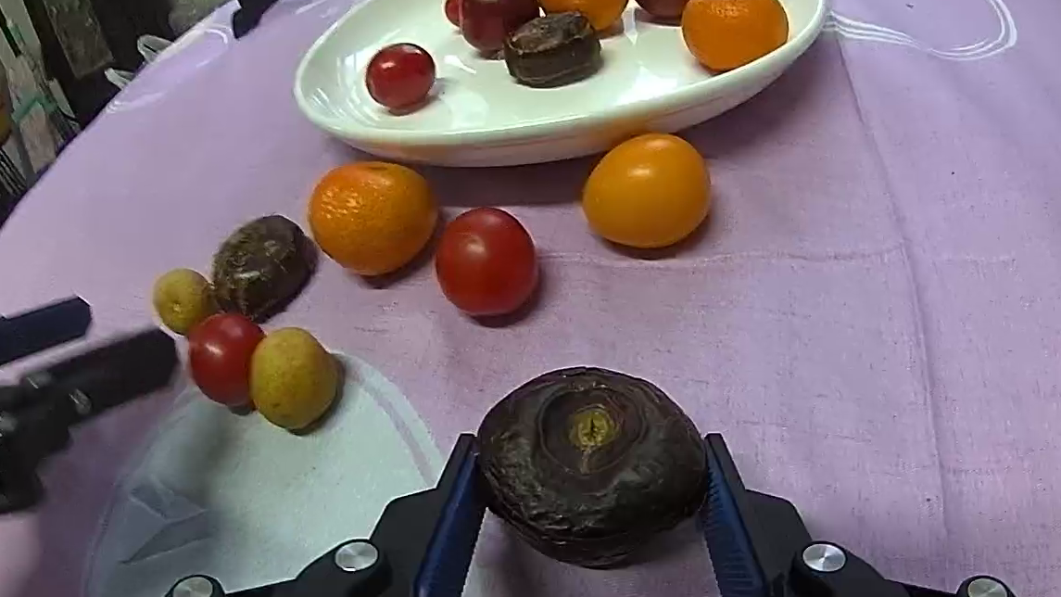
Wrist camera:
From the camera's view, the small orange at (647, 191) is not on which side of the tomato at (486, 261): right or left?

Left

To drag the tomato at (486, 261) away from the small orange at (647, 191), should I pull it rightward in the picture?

No

